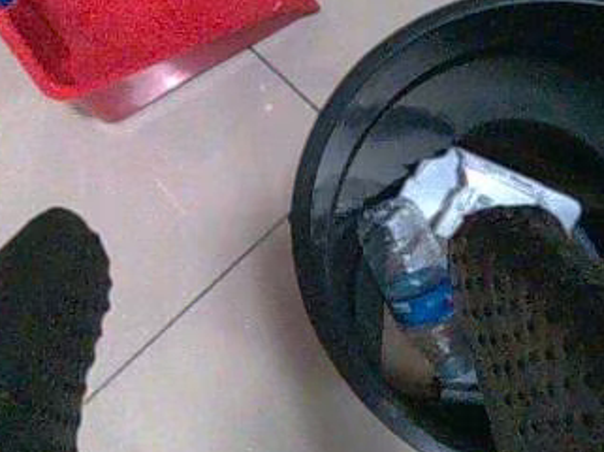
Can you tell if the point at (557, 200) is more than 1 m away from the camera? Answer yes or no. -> No
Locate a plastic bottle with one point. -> (418, 290)
